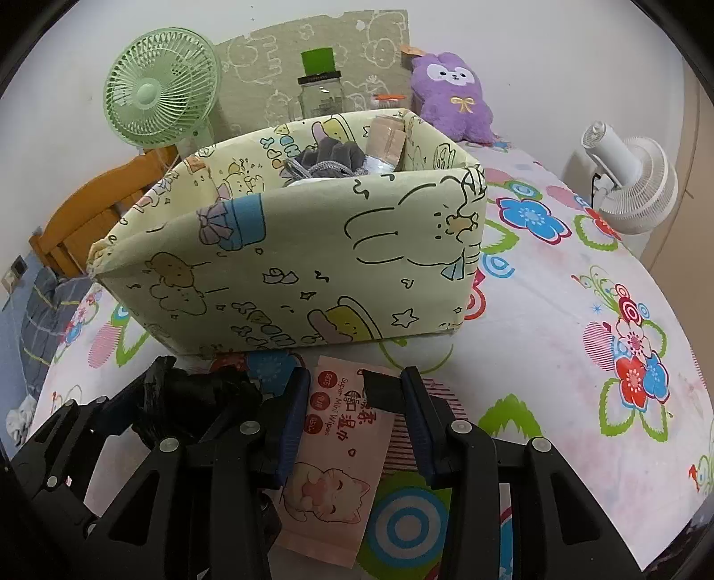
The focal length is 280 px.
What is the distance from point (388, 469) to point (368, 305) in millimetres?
78

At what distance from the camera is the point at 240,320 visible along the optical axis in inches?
5.24

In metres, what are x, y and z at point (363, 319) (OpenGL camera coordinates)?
(0.004, -0.007, -0.136)

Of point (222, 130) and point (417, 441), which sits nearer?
point (417, 441)

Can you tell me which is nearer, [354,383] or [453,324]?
[354,383]

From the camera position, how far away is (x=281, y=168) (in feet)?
0.681

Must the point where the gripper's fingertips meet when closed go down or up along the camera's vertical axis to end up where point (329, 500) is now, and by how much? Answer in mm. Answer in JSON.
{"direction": "down", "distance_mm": 43}

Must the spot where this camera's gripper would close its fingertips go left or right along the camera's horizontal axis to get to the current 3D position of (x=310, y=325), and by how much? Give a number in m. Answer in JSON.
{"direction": "left", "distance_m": 0.023}

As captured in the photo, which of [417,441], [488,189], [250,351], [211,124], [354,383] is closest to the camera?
[417,441]

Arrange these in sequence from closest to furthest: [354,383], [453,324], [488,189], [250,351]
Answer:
[354,383] < [453,324] < [250,351] < [488,189]

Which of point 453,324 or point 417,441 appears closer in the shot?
point 417,441

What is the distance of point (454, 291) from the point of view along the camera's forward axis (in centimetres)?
12.2

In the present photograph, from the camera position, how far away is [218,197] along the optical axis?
0.717ft

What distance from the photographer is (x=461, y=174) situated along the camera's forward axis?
0.267 feet

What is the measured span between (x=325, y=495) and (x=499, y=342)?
0.124 metres

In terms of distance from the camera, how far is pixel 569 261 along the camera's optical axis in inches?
7.04

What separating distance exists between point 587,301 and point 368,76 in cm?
54.8

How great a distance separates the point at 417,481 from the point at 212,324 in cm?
13.0

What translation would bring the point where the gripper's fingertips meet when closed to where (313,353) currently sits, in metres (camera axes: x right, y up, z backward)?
(-0.025, 0.009, -0.028)

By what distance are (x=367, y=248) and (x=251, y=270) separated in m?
0.049

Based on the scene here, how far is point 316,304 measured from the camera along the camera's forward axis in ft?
0.414

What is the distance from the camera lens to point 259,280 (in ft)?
0.373

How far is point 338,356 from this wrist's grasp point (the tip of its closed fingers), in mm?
28

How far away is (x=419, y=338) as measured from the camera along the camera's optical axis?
156mm

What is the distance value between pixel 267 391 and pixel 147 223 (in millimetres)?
134

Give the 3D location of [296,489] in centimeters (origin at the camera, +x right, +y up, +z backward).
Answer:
(-2.4, -7.6, -9.4)

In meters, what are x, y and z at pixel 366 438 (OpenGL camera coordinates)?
(0.005, -0.054, -0.102)
